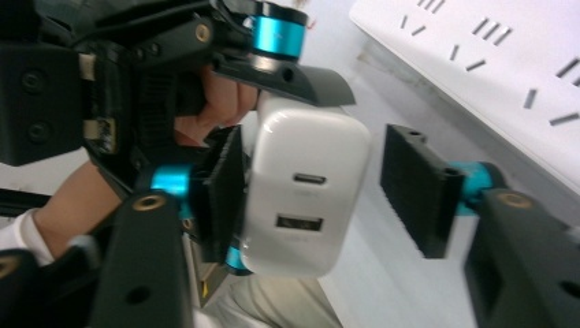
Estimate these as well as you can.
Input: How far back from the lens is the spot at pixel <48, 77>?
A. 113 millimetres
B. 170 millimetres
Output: A
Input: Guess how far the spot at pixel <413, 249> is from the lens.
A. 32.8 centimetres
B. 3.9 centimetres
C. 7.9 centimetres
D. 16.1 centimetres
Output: D
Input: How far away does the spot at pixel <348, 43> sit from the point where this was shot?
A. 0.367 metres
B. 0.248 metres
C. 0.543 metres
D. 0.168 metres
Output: B
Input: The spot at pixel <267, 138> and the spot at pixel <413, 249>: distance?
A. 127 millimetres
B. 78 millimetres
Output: A
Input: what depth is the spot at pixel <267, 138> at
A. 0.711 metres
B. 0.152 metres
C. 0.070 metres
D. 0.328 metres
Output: C
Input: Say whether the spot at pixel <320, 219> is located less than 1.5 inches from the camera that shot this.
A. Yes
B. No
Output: B
